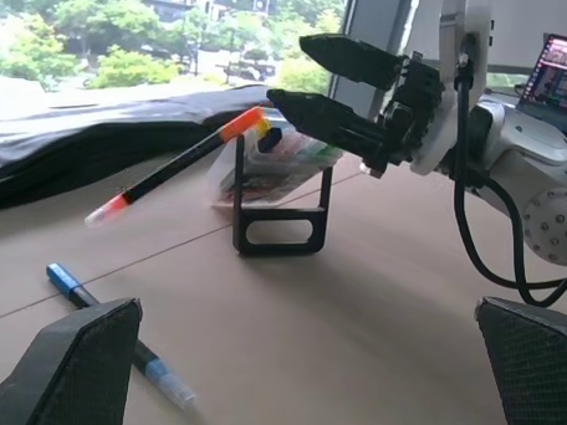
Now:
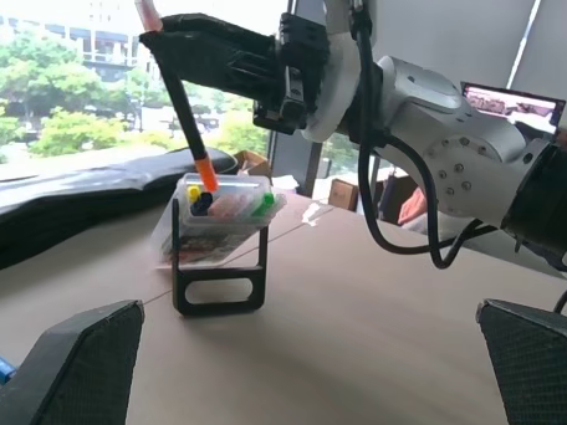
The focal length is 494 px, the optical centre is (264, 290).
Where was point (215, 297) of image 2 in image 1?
[275, 238]
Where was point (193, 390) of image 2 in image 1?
[248, 323]
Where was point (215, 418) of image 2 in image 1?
[270, 351]
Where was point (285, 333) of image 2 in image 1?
[342, 277]
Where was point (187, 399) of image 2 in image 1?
[242, 331]
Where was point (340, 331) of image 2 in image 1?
[399, 280]
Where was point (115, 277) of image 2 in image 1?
[172, 209]
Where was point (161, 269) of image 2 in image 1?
[217, 206]
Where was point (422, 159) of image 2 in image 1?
moved
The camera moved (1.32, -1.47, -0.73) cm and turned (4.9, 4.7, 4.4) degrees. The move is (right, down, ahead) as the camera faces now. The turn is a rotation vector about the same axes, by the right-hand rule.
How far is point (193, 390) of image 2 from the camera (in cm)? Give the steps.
Match in image 1: (248, 323)
Lens distortion: small
Without the rotation = (248, 323) rotated by (-4.9, -4.7, -4.4) degrees = (211, 369)
Shift in y = 369 - 390 = -21 px
Pixels from centre = 369 - 290 = 79 px
Depth = (focal length · move down - pixels from centre · move ahead) / shift = (494 · (-1.47) - 79 · (-0.73)) / (-21) = (-726.18 - (-57.67)) / (-21) = -668.51 / (-21) = 31.8 cm
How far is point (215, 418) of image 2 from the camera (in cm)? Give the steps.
Match in image 1: (270, 351)
Lens distortion: small
Without the rotation = (270, 351) rotated by (-4.9, -4.7, -4.4) degrees = (236, 396)
Shift in y = 396 - 418 = -22 px
Pixels from centre = 396 - 290 = 106 px
Depth = (focal length · move down - pixels from centre · move ahead) / shift = (494 · (-1.47) - 106 · (-0.73)) / (-22) = (-726.18 - (-77.38)) / (-22) = -648.8 / (-22) = 29.5 cm
